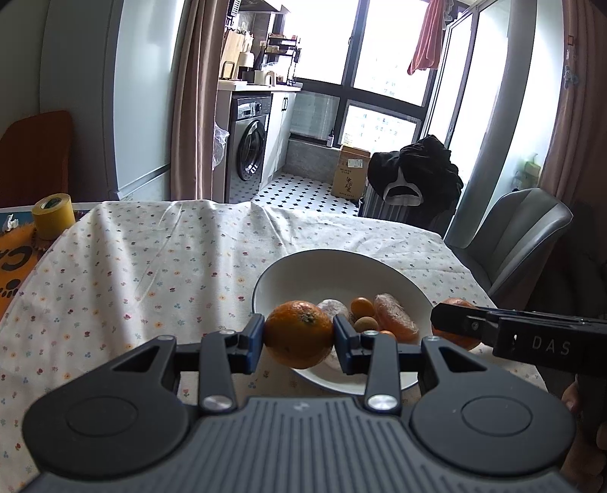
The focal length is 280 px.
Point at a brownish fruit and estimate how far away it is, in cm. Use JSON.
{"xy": [298, 331], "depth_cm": 12.7}
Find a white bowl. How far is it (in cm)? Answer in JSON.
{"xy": [313, 276], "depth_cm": 34.8}
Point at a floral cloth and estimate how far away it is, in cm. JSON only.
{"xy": [136, 272], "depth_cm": 31.9}
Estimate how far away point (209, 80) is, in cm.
102.0
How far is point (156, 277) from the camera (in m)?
0.322
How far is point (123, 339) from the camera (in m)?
0.226
